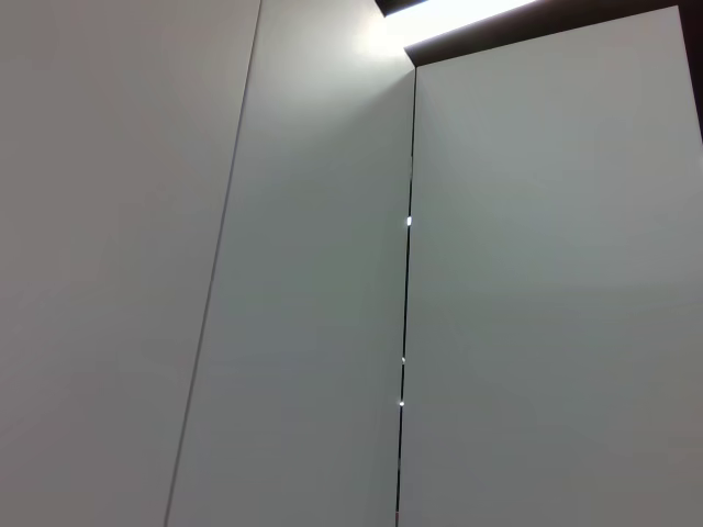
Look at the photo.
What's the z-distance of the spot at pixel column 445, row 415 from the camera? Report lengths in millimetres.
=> 905 mm
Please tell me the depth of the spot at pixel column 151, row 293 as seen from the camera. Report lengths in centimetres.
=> 54.1 cm
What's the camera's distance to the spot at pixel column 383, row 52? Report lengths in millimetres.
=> 1051 mm
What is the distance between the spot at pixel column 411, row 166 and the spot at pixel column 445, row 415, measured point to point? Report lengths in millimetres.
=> 421 mm
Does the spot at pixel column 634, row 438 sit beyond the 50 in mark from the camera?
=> no
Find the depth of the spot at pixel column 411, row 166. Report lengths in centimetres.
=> 110.8 cm
